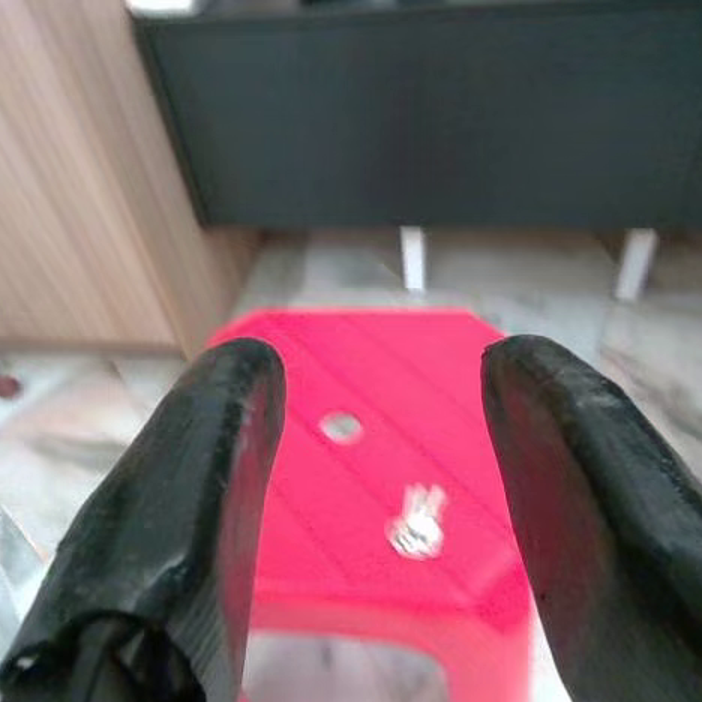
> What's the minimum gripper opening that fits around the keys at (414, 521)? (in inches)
Something like 1.1 inches.
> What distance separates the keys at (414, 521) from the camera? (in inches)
15.3 inches from the camera.
